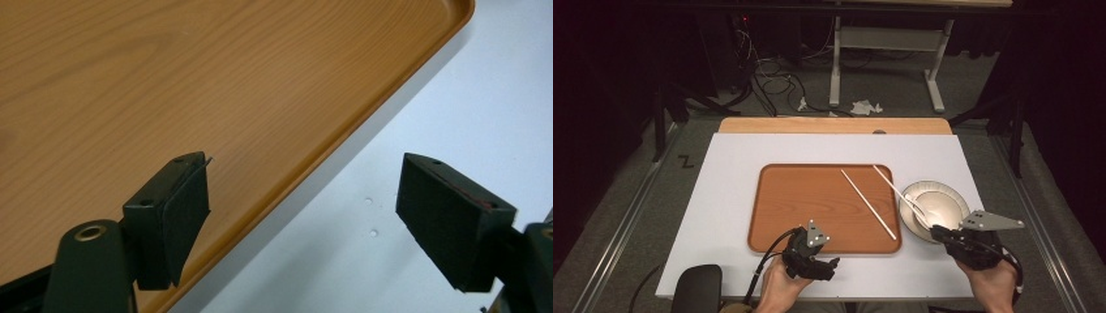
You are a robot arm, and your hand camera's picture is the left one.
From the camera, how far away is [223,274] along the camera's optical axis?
125 mm

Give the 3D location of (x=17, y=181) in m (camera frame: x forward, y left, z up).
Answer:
(0.136, 0.125, -0.012)

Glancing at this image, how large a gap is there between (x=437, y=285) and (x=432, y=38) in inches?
5.80

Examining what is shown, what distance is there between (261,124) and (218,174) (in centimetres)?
3.5

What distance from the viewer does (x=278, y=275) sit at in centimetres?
12.6

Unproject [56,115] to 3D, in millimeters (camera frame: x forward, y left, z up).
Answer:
(150, 118, 22)

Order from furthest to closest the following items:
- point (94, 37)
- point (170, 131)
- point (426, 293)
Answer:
1. point (94, 37)
2. point (170, 131)
3. point (426, 293)

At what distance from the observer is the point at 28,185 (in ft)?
0.44

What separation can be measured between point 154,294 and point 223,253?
0.111 feet

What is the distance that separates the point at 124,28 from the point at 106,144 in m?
0.08

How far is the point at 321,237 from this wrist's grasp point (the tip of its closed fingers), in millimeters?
38

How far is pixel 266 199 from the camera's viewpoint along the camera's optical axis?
13.7 cm

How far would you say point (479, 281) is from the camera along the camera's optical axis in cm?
7.0

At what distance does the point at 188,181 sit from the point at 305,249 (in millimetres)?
72

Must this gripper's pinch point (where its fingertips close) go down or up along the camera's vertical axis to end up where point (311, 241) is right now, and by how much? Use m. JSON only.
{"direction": "down", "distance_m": 0.032}

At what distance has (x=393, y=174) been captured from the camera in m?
0.15

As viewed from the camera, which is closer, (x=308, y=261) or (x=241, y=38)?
(x=308, y=261)

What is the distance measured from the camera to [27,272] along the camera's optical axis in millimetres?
121

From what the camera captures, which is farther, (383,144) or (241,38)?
(241,38)

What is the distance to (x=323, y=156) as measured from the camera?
0.14m

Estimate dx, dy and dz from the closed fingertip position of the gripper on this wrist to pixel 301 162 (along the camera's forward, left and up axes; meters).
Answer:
(0.032, -0.003, 0.005)

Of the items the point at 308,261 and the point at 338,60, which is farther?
the point at 338,60

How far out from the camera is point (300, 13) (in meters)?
0.18

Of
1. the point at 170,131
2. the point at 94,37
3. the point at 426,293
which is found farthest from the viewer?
the point at 94,37

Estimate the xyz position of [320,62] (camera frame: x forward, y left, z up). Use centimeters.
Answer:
(17.0, -2.6, 5.7)

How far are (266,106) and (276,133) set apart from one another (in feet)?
0.06

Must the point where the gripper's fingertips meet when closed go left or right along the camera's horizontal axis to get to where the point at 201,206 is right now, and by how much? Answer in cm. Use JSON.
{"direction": "left", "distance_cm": 3.4}
